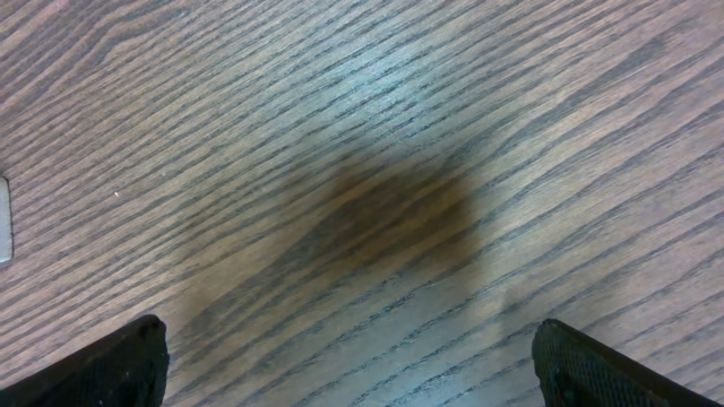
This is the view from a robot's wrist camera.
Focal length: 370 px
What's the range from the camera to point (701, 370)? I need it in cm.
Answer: 11.8 centimeters.
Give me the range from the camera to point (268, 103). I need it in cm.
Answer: 11.9 centimeters.
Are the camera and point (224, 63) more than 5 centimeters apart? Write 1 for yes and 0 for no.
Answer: 1
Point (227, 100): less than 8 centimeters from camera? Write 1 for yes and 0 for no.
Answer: 0
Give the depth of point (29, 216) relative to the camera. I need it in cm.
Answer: 12.7 centimeters.
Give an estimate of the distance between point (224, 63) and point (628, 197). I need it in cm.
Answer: 13.5 centimeters.
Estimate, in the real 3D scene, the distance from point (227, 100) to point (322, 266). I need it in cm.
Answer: 6.3 centimeters.
